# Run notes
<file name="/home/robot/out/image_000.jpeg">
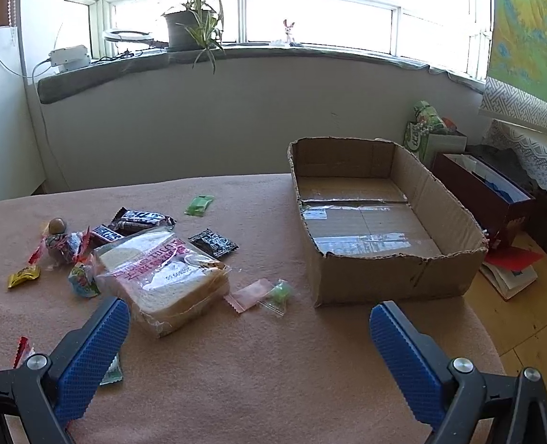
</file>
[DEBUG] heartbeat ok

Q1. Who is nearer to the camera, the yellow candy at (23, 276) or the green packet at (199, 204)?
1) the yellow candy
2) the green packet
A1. 1

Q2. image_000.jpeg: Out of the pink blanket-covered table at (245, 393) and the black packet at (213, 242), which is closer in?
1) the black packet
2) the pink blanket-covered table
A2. 2

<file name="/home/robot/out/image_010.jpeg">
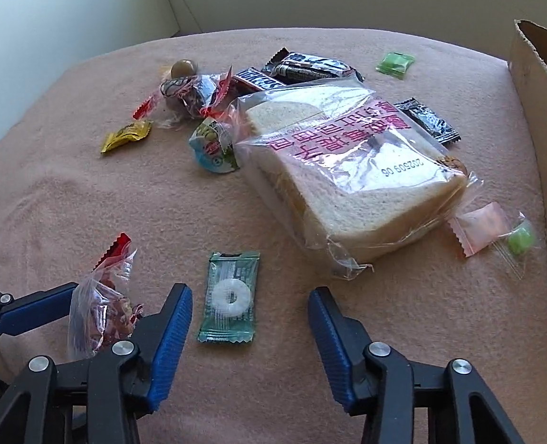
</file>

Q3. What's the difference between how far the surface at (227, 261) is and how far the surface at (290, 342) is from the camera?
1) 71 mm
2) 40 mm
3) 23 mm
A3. 3

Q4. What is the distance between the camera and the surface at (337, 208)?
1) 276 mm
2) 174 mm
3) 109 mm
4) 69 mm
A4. 3

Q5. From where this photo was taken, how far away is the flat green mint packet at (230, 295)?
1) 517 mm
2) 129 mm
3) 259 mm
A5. 2

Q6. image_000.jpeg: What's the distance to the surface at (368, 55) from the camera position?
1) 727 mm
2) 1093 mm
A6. 1

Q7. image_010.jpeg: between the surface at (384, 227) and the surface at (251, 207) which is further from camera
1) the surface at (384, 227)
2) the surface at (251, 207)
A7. 2

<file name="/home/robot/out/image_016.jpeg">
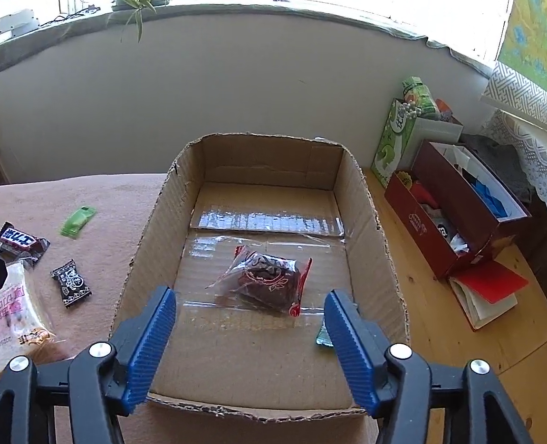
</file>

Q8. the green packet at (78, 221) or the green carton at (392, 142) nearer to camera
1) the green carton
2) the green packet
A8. 2

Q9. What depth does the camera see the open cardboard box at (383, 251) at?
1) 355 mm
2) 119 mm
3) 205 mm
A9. 3

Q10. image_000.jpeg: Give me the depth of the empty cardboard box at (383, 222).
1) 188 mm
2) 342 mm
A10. 2

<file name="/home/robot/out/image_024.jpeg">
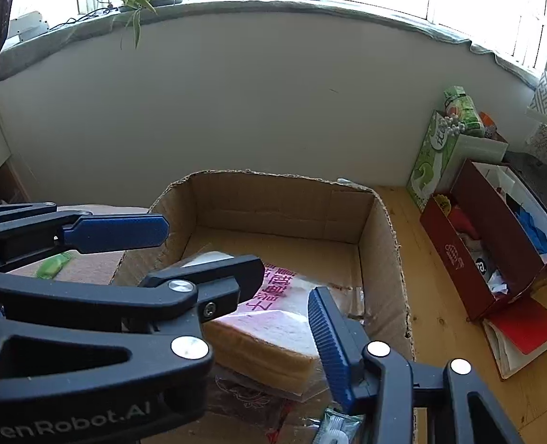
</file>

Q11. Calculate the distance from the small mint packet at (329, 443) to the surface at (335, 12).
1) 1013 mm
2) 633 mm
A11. 2

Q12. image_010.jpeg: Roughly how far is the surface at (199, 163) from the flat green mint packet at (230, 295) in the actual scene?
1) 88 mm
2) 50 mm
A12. 1

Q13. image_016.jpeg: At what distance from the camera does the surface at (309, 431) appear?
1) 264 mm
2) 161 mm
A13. 2

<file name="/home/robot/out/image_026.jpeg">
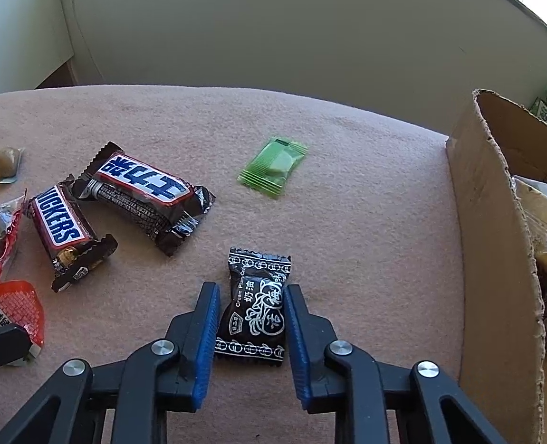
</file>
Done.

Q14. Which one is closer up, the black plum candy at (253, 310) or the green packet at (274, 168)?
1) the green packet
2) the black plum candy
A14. 2

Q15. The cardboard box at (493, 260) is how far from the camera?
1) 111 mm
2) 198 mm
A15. 1

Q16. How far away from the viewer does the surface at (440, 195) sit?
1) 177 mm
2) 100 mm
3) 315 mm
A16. 1

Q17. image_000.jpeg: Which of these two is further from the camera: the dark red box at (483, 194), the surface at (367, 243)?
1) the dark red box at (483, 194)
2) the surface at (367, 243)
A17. 1

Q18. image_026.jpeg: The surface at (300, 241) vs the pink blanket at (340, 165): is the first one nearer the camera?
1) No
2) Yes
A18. 2

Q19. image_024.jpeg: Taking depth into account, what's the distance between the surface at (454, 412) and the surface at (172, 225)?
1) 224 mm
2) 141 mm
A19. 1

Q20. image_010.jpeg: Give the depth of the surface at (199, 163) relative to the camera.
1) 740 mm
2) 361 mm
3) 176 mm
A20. 3

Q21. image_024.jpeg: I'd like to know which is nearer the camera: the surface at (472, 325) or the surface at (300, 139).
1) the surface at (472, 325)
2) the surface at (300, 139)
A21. 1

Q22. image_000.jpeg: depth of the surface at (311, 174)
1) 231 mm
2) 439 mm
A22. 2

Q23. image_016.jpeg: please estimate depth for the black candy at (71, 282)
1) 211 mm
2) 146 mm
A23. 1

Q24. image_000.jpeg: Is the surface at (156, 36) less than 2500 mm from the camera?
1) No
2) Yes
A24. 2

